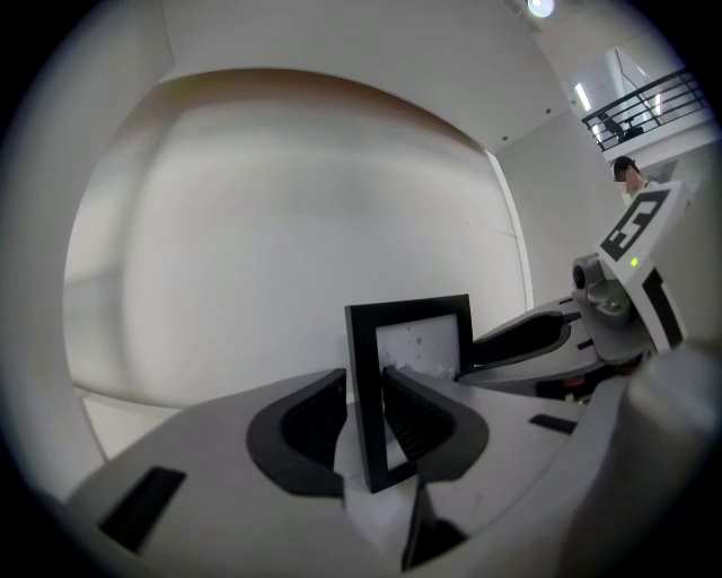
Input: is pixel 448,299 more distant from the lens than pixel 281,177
Answer yes or no.
Output: No
Input: Find how much deeper pixel 343,183 is than pixel 360,312 in this image. Use m.
Output: About 0.086 m
Input: I want to know how far pixel 441,318 is from the camera. Use m.
Output: About 0.129 m
